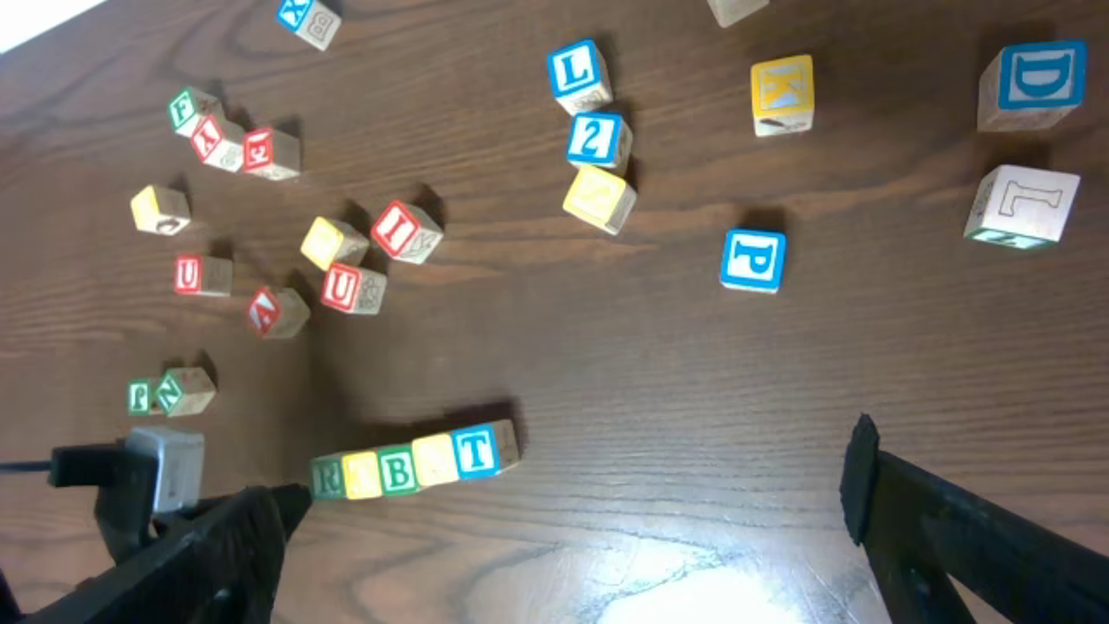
**Question:** Work out whether the yellow block located at (434, 449) or the yellow cube located at (784, 89) is the more distant one. Return JSON.
**Answer:** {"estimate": "yellow block"}

**Question:** Before I do anything, I need to know how wide the yellow cube located at (784, 89) is. Answer in centimeters. Return JSON.
**Answer:** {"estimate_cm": 3.0}

**Question:** open gripper how much for the blue-framed cube located at (752, 266)? Answer in centimeters. Return JSON.
**Answer:** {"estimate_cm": 3.0}

